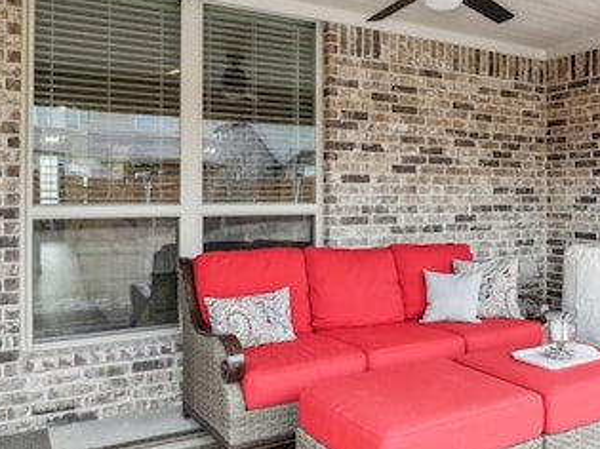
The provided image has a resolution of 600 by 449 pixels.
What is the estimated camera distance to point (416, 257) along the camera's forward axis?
4.54 m

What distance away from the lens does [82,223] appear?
13.8ft

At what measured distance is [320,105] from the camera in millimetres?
4849

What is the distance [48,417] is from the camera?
409 centimetres

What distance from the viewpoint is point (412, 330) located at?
4.04 meters

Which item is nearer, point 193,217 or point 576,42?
point 193,217

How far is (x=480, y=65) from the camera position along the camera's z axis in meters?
5.39

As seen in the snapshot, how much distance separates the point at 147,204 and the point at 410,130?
6.70ft

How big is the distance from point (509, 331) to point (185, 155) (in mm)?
2361

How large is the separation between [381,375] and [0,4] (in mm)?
2902

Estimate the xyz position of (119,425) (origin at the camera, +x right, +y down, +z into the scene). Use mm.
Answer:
(-1005, 1142, 4073)

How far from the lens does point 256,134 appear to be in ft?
15.4

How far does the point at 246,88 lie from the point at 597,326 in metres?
3.14

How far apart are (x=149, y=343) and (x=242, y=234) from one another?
2.99ft

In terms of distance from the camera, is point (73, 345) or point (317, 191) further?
point (317, 191)

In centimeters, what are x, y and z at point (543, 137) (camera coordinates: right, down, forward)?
(222, -79, 572)

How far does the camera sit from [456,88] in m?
5.27

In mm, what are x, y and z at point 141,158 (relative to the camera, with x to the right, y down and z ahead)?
(-967, -422, 4337)

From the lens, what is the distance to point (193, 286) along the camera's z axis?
13.0 feet

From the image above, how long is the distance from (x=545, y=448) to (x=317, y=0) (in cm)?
324
